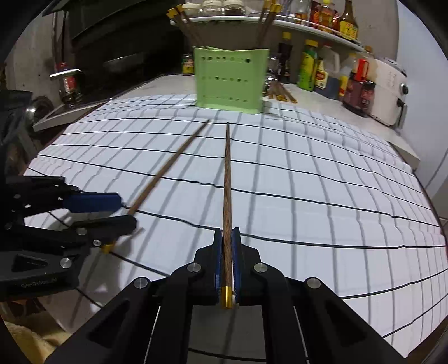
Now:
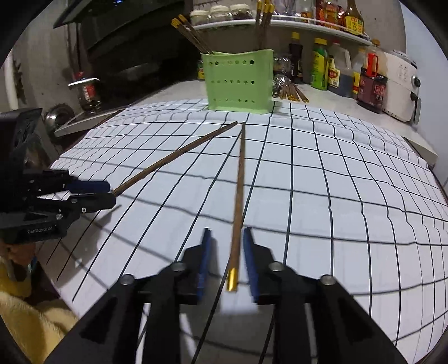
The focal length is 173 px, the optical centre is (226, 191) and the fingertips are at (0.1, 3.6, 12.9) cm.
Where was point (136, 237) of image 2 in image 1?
[133, 253]
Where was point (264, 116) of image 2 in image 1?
[255, 116]
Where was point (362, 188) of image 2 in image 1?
[356, 195]
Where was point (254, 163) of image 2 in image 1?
[252, 168]
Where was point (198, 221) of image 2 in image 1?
[199, 233]
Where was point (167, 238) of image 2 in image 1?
[170, 254]
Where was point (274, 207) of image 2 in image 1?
[273, 215]
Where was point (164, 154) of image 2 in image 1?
[153, 156]
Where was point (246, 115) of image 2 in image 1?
[237, 114]
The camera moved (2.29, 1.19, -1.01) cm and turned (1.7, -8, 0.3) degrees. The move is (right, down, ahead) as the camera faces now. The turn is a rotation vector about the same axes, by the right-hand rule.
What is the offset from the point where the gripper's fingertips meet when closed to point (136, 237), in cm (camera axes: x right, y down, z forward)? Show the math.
Same point in image 1: (133, 253)
Lens distortion: large, but it mostly cancels out here
With the camera's turn undone = (133, 253) rotated by (-1.7, 8, -0.3) degrees = (162, 255)
Parallax in x = 162 - 136 = 26 px
Pixels from centre = 162 - 226 = -64 px
Depth = (focal length * move right - pixels from centre * move ahead) / parallax = (173 * 2.29 - (-64) * (-1.01)) / 26 = (396.17 - 64.64) / 26 = 331.53 / 26 = 12.8 cm
Right of the camera ≈ -7.6 cm
Down from the camera ≈ 3.8 cm
Offset = (right, down, depth) - fingertips = (-7.6, 3.8, 12.8) - (0.1, 3.6, 12.9) = (-7.7, 0.2, -0.1) cm
Between the fingers? no
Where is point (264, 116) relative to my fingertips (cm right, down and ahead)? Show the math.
Same point in image 1: (255, 116)
Lens distortion: small
With the camera's turn undone = (255, 116) rotated by (-1.7, 8, -0.3) degrees = (280, 119)
Parallax in x = 280 - 264 = 16 px
Pixels from centre = 280 - 226 = 54 px
Depth = (focal length * move right - pixels from centre * move ahead) / parallax = (173 * 2.29 - 54 * (-1.01)) / 16 = (396.17 - (-54.54)) / 16 = 450.71 / 16 = 28.2 cm
Right of the camera ≈ 6.8 cm
Down from the camera ≈ -13.3 cm
Offset = (right, down, depth) - fingertips = (6.8, -13.3, 28.2) - (0.1, 3.6, 12.9) = (6.7, -16.9, 15.3) cm
Between the fingers? no
